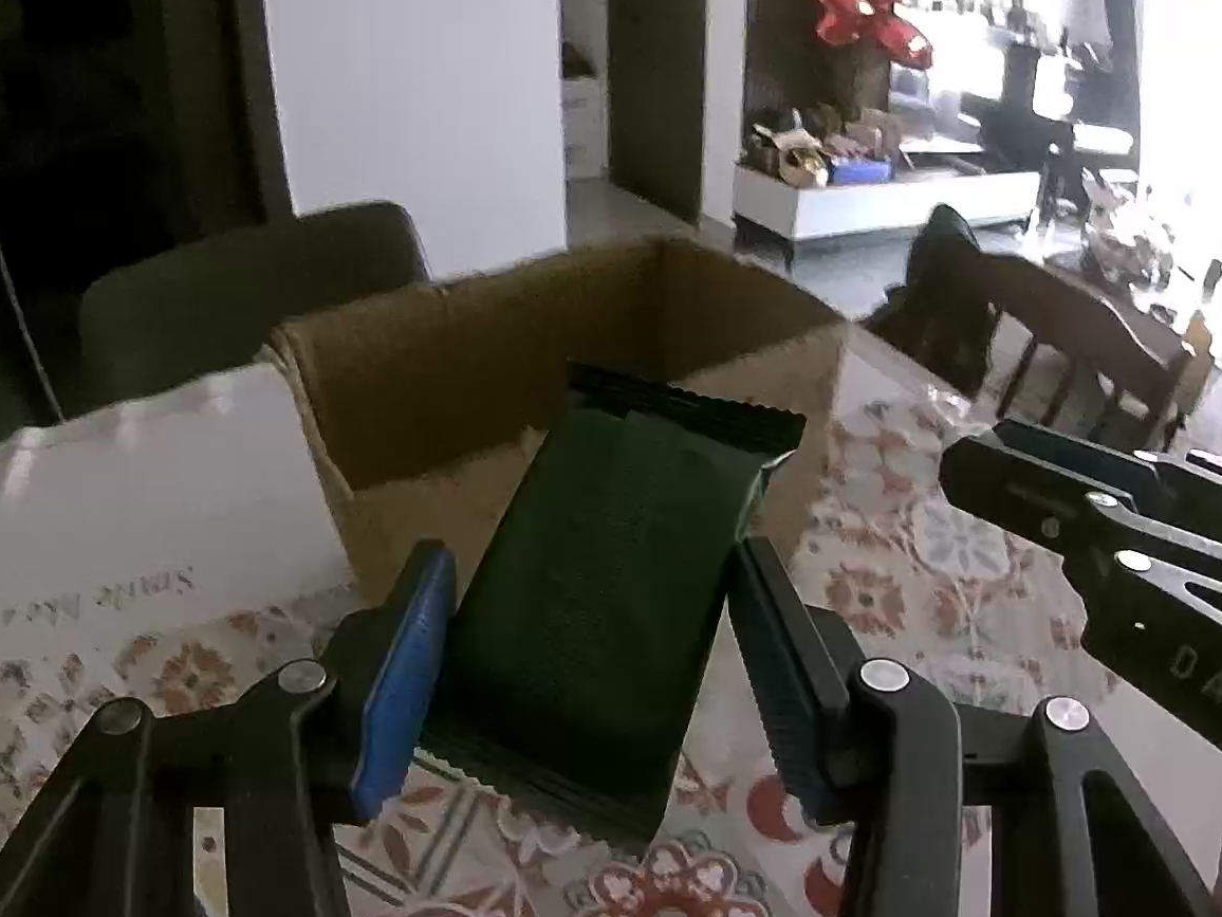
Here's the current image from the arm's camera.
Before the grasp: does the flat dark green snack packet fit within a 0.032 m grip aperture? no
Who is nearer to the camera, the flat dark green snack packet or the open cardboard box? That's the flat dark green snack packet.
